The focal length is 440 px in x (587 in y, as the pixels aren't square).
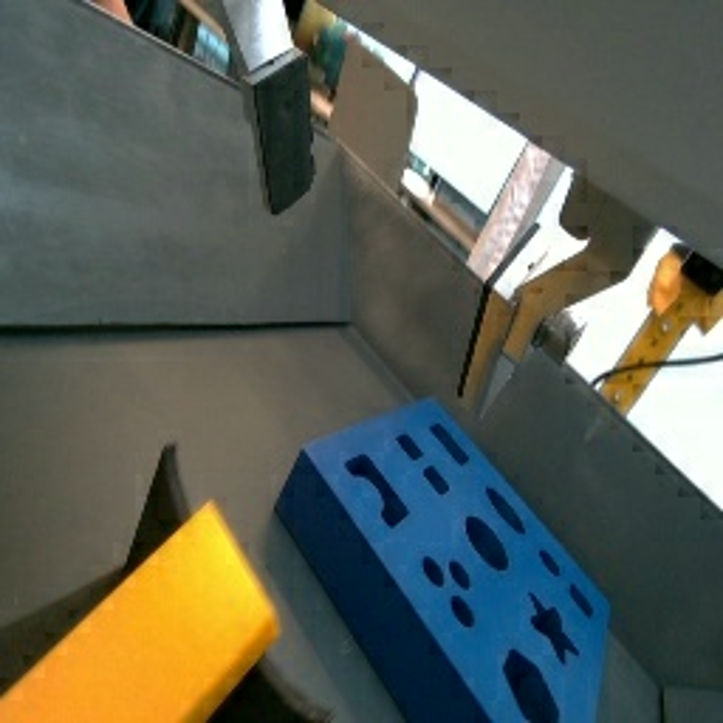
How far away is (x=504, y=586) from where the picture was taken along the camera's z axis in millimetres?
339

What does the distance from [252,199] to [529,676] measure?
0.434m

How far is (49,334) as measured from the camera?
1.066 ft

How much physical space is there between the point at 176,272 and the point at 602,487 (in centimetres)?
49.0

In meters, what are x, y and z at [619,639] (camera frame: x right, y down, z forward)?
(0.293, 0.229, 0.479)

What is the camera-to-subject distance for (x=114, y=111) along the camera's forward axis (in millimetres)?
378

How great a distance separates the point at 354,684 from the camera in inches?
10.86

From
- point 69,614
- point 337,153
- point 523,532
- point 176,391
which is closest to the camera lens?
point 69,614

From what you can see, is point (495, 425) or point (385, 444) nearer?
point (385, 444)

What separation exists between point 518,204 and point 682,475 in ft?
1.002

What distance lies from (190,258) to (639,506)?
0.516 m

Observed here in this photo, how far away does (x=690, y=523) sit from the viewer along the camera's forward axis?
0.461 metres

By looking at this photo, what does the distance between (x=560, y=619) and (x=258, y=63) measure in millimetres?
370

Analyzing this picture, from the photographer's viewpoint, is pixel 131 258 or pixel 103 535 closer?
pixel 103 535

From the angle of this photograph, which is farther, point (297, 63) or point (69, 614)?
point (69, 614)

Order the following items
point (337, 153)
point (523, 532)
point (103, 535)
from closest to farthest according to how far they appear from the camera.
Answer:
point (103, 535)
point (523, 532)
point (337, 153)

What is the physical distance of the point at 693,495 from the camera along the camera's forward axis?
462 mm

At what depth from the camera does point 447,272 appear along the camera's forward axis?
0.593m

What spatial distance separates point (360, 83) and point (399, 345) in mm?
1376

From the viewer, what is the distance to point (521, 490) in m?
0.534

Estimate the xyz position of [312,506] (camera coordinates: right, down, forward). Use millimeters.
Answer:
(-29, 78, 314)

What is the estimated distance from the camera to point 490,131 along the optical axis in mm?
2172

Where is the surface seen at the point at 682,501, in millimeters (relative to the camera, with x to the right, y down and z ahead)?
(351, 112, 466)
